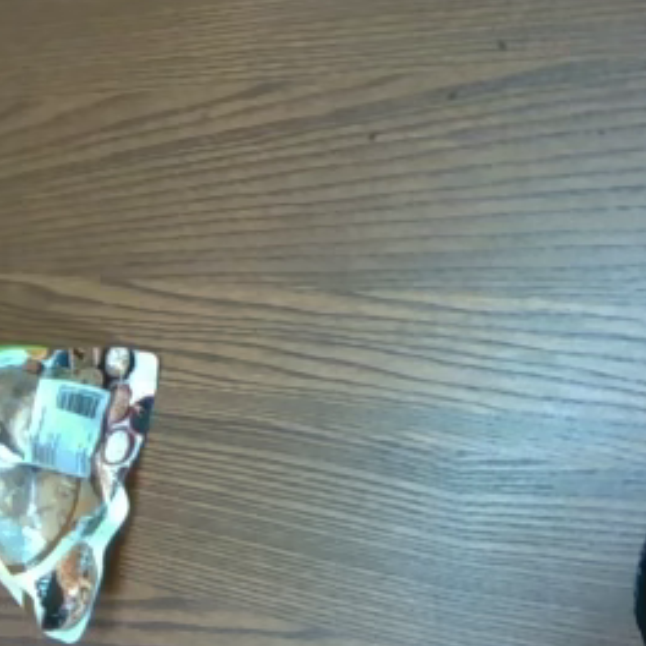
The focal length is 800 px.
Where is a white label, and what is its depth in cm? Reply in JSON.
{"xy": [69, 404], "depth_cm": 44.7}
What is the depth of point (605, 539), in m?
0.332
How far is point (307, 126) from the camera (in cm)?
44.2
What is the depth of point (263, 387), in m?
0.414
